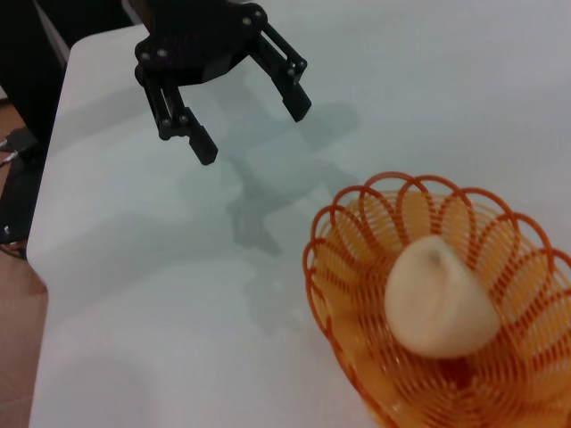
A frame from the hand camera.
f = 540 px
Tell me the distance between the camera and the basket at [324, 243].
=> 33 centimetres.
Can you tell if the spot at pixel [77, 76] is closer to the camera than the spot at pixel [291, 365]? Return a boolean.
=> False
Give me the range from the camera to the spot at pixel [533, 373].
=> 28 centimetres.
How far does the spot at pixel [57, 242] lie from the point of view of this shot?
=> 43 centimetres.
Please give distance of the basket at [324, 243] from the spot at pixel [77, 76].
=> 43 centimetres.
